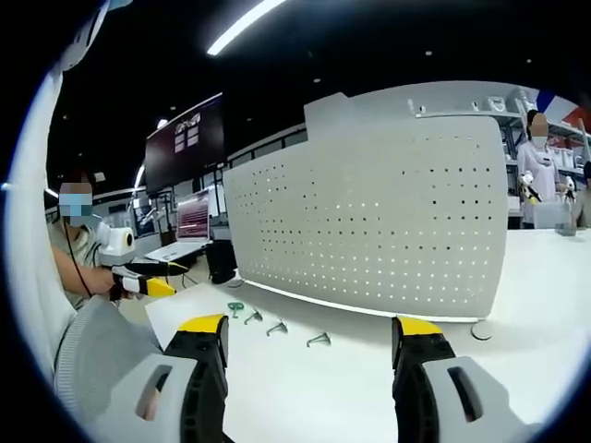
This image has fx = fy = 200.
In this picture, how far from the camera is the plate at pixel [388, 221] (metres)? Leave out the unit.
0.324

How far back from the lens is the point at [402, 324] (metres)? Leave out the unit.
0.088

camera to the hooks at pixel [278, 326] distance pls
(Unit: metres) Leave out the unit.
0.373

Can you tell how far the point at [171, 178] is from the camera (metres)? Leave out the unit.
0.761

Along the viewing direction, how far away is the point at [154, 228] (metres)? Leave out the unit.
3.654

